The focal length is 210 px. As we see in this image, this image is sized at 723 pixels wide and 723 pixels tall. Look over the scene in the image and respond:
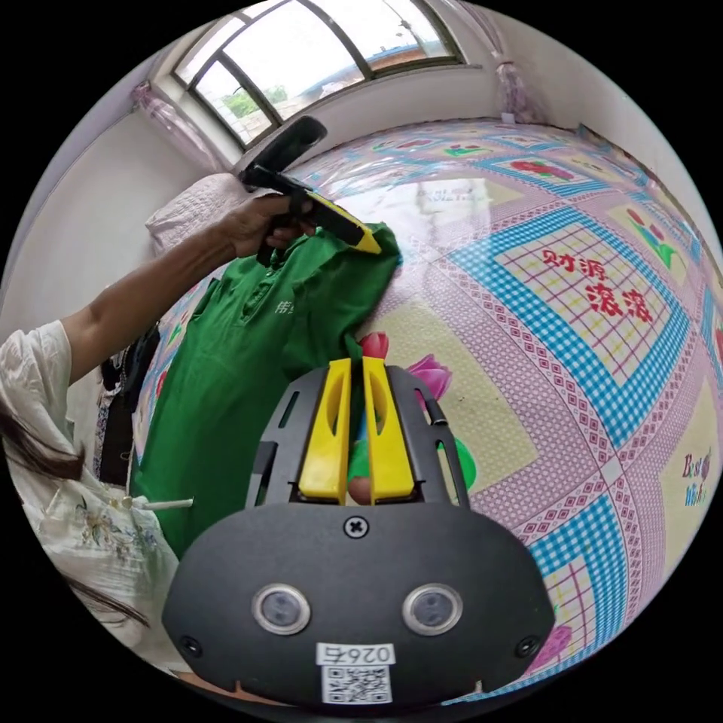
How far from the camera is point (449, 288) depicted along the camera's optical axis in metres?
0.195

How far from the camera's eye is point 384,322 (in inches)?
8.23

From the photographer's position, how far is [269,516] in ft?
0.148

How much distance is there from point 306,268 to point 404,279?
6.82 inches

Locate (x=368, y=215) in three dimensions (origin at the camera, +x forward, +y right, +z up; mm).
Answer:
(328, 10, 272)

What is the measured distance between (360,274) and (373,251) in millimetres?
34

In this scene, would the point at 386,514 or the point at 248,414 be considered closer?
the point at 386,514

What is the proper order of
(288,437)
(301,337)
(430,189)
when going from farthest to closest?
(430,189), (301,337), (288,437)

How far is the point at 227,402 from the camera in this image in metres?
0.267

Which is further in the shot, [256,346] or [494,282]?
[256,346]

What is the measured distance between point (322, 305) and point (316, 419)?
0.569 ft

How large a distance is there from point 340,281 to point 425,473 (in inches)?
8.78

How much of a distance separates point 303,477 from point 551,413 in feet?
0.545

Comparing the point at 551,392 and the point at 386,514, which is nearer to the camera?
the point at 386,514

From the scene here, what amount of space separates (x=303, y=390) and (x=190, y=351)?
480 mm

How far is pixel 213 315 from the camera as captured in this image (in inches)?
16.35

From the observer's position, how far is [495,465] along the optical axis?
122 mm

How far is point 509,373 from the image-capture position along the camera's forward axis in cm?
14.1

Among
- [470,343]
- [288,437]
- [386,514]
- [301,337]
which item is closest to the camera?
[386,514]

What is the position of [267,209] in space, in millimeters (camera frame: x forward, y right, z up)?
(189, -109, 178)

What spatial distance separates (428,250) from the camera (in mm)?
229

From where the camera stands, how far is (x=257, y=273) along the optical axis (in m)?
0.378

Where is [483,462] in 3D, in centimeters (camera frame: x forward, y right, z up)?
(12.7, 8.5, -6.8)
